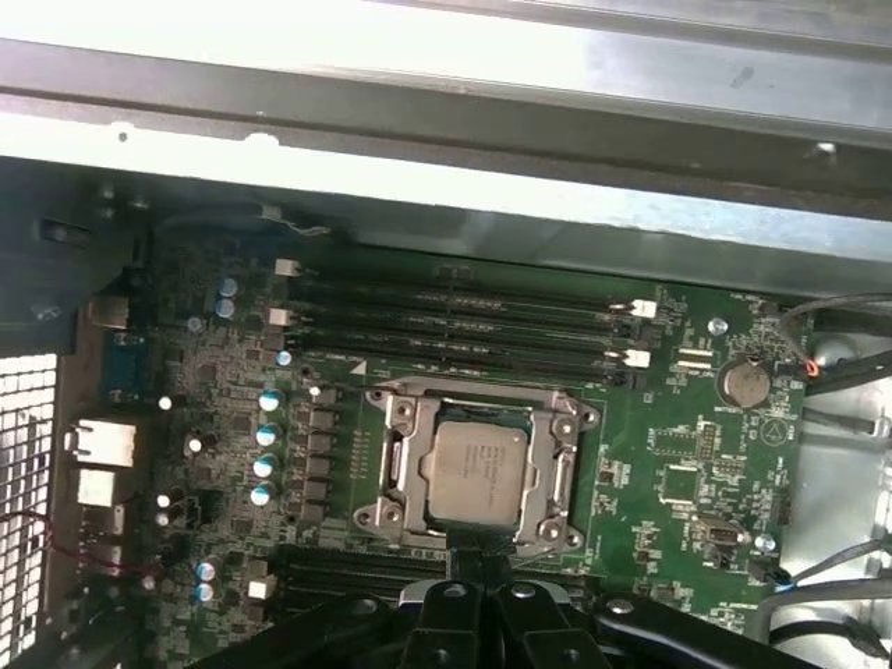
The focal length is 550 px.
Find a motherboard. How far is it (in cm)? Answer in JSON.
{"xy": [357, 397], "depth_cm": 24.6}
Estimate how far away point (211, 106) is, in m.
0.09
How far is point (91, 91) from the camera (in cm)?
9.1
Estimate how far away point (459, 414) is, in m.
0.24
